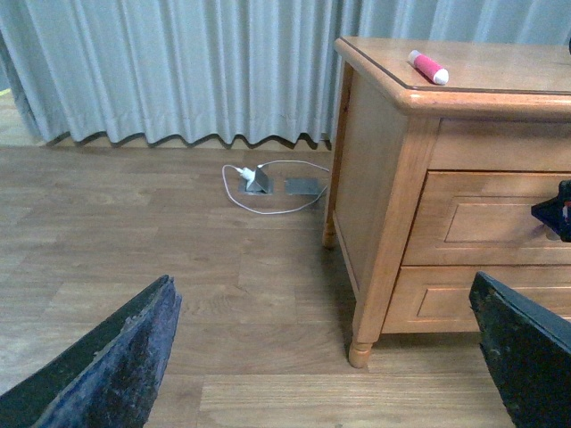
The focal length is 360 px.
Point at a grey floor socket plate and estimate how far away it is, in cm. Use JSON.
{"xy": [296, 186], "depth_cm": 124.2}
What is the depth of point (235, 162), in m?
1.38
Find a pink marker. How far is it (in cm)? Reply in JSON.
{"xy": [429, 67], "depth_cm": 38.5}
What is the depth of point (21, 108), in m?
1.34
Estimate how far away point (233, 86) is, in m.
1.38
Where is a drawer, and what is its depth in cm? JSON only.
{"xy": [473, 220], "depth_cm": 46.1}
